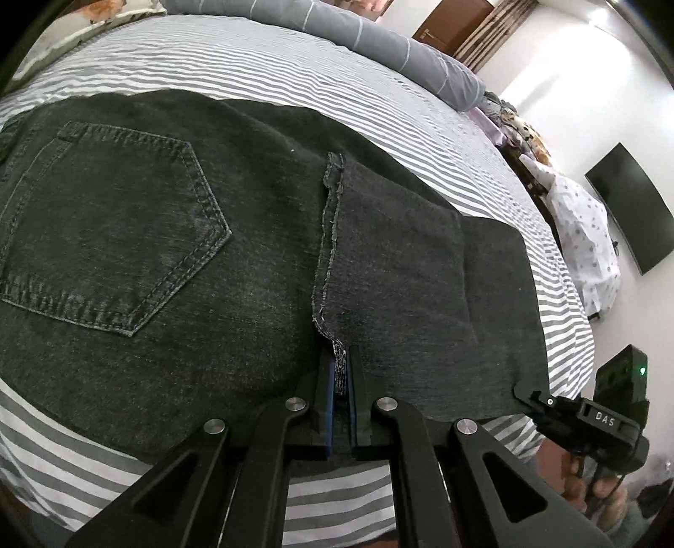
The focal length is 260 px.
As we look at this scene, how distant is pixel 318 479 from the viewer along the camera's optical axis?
0.101 meters

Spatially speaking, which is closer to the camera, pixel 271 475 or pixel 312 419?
pixel 271 475

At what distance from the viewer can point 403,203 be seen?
0.175 meters

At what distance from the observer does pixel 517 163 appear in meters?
1.540

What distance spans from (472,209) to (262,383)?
32.5cm

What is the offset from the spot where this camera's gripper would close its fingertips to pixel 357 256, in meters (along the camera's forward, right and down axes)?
(0.010, 0.011, -0.050)

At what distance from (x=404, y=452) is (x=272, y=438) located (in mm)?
35

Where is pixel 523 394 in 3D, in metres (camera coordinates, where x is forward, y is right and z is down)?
(0.168, 0.161, 0.095)

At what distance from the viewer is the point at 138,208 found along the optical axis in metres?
0.094

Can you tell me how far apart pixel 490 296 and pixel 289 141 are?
0.641ft

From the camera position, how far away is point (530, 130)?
147.8 cm

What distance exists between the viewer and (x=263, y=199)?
0.128 metres

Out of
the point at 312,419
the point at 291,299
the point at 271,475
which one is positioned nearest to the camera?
the point at 271,475

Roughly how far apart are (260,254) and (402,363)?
92mm

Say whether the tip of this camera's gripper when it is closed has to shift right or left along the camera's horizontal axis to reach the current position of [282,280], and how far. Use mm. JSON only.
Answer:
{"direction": "left", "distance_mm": 26}

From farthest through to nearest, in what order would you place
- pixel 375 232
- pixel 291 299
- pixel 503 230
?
1. pixel 503 230
2. pixel 375 232
3. pixel 291 299

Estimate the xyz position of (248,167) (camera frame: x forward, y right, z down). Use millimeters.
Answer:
(128, -49, -65)

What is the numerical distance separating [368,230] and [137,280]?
125 millimetres

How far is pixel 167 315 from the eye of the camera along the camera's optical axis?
9.0cm

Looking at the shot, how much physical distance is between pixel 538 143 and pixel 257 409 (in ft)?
8.216

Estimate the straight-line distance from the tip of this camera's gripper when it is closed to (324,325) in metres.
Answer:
0.019

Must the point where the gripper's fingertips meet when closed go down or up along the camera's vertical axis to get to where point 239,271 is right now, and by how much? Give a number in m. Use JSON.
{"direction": "up", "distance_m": 0.041}

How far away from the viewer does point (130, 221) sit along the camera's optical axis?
91 mm

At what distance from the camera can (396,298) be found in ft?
0.478

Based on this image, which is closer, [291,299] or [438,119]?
[291,299]

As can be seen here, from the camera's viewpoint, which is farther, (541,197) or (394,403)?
(541,197)

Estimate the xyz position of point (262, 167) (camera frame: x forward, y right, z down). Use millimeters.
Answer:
(131, -42, -65)
